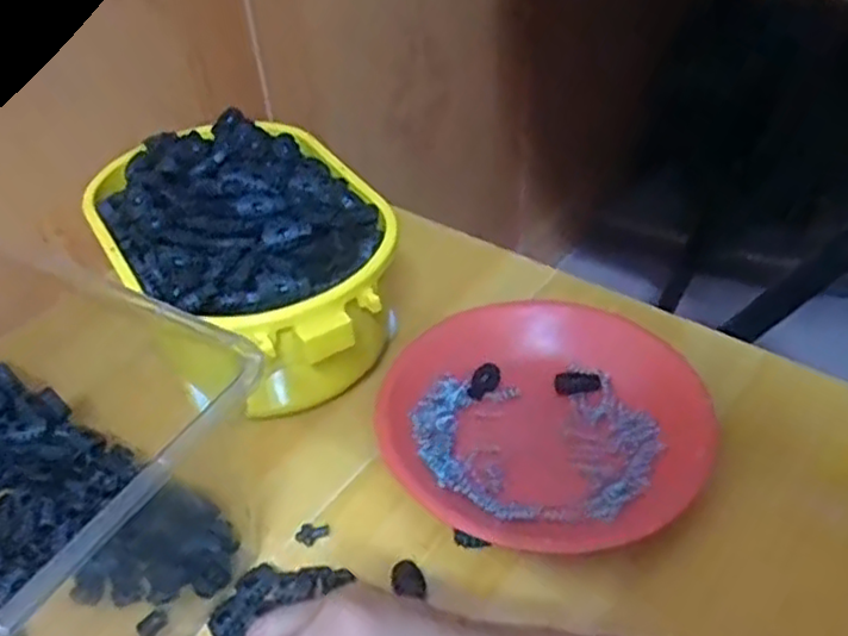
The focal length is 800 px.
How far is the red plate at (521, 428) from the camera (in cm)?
48.9
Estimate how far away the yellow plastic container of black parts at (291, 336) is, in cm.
52.8
